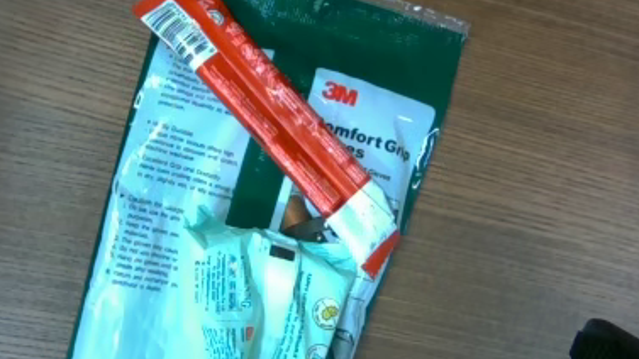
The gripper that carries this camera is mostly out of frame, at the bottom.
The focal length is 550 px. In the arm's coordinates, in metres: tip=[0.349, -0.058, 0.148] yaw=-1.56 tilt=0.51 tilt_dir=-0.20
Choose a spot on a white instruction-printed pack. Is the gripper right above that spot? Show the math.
White instruction-printed pack: at (365, 53)
Going straight down, the gripper lands at: (247, 259)
Error right in the image ≈ 0.055 m
Error up in the image ≈ 0.090 m
Image right, in the arm's axes = (cos(yaw), sin(yaw)) = (cos(-1.56), sin(-1.56)) = (0.011, -1.000)
Image up, in the arm's axes = (-sin(yaw), cos(yaw)) = (1.000, 0.011)
Move = error right · image right + error up · image up = 0.055 · (0.011, -1.000) + 0.090 · (1.000, 0.011) = (0.091, -0.054) m
New position = tip + move = (0.349, -0.058) + (0.091, -0.054) = (0.440, -0.112) m
Length of the move = √(0.091² + (-0.054)²) = 0.106 m
Lined up (within 0.02 m)? 0.106 ≥ 0.02, so no
